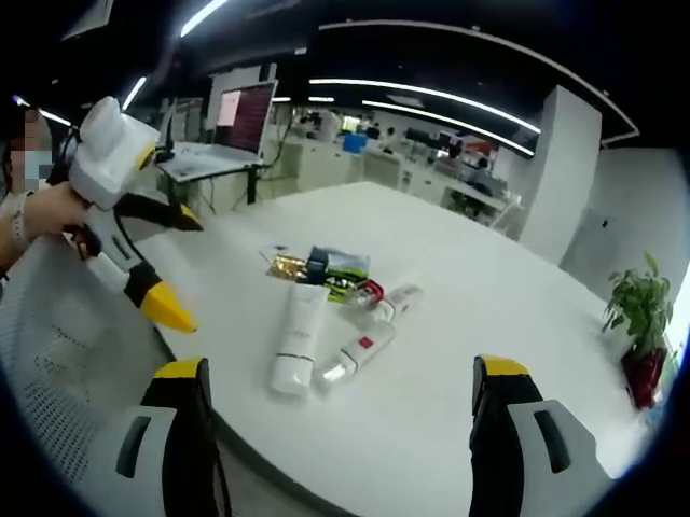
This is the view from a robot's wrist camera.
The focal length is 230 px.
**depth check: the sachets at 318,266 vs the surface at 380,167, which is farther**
surface at 380,167

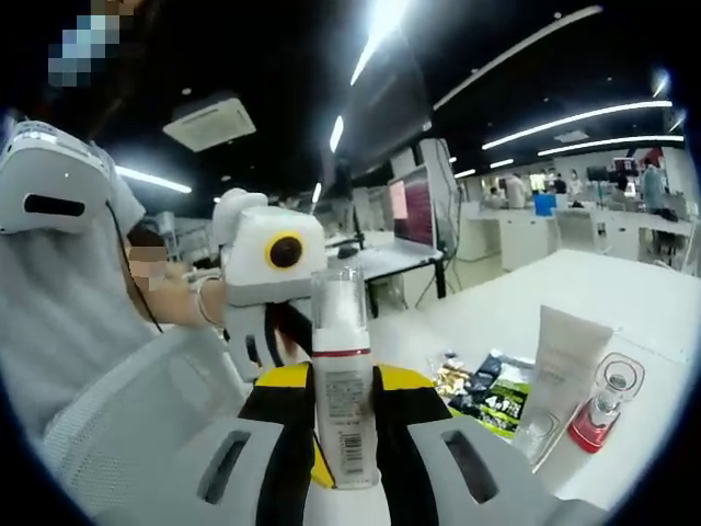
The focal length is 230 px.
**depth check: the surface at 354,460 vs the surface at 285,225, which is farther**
surface at 285,225

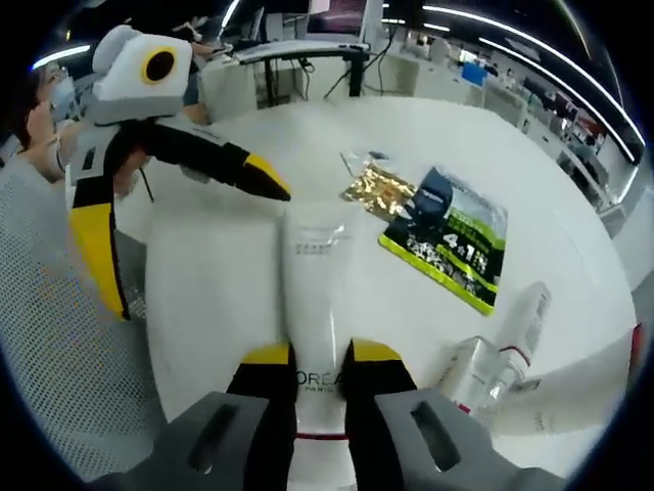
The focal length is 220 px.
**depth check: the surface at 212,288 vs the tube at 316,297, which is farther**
surface at 212,288

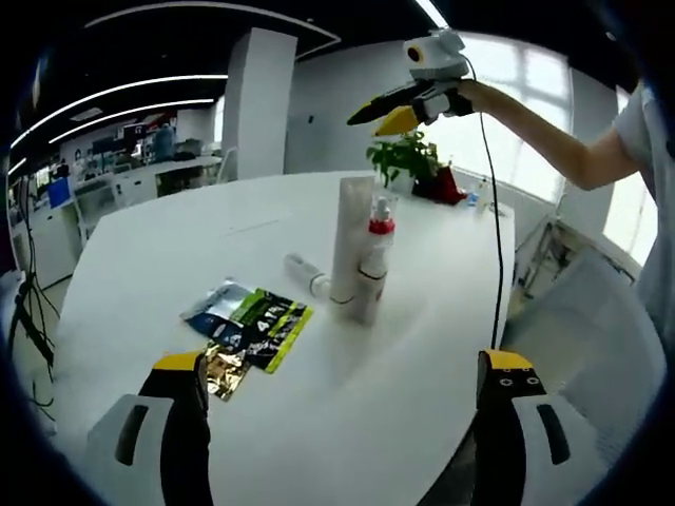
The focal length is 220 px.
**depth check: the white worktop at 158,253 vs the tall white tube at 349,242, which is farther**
white worktop

